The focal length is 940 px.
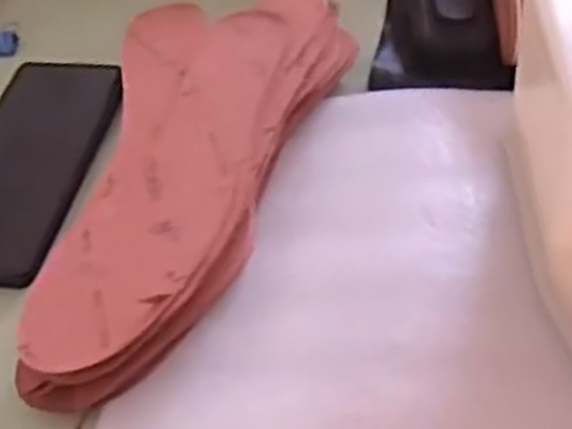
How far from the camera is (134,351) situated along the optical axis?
0.429 m

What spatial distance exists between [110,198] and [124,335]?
0.274ft

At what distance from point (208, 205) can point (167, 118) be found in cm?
7.4

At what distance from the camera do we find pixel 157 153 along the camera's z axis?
0.493 metres

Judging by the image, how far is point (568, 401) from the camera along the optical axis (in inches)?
15.32

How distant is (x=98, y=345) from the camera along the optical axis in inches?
16.82

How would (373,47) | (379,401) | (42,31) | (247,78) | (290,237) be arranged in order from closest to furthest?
(379,401) → (290,237) → (247,78) → (373,47) → (42,31)

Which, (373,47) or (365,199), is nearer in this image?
(365,199)

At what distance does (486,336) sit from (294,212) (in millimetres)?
125

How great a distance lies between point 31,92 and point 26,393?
0.305m

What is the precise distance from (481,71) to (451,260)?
0.155 m

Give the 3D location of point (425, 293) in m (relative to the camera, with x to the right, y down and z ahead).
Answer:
(0.064, 0.036, 0.429)

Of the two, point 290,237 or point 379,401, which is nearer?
point 379,401

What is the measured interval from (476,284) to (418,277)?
2.7 cm

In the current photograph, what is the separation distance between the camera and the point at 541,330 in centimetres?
41.1

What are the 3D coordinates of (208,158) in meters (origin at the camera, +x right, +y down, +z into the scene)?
(-0.040, -0.029, 0.483)

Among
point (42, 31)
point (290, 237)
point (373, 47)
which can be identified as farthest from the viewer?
point (42, 31)

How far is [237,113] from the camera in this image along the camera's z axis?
0.502 meters

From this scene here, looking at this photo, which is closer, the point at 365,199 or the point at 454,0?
the point at 365,199

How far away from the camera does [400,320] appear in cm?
42.3

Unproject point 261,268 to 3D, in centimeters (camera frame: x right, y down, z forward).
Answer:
(-1.2, 2.7, 46.4)

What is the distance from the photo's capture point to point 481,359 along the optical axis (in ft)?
1.326

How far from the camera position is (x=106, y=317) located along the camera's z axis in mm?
432
